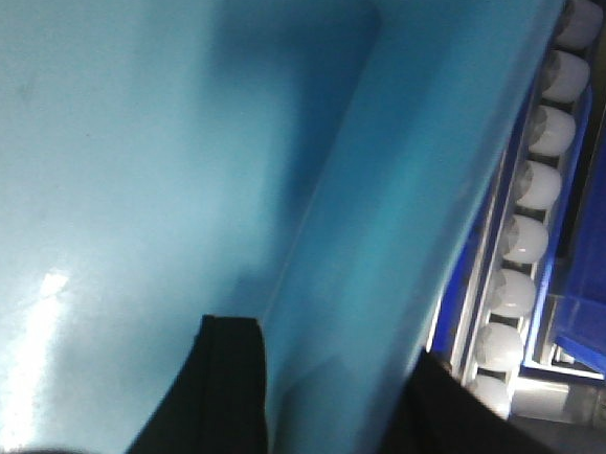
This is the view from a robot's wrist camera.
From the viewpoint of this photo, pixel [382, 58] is 0.180 m away.
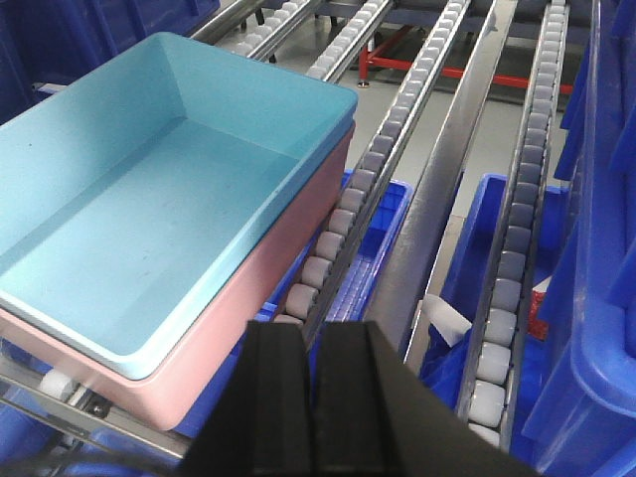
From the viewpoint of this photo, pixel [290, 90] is 0.458 m away.
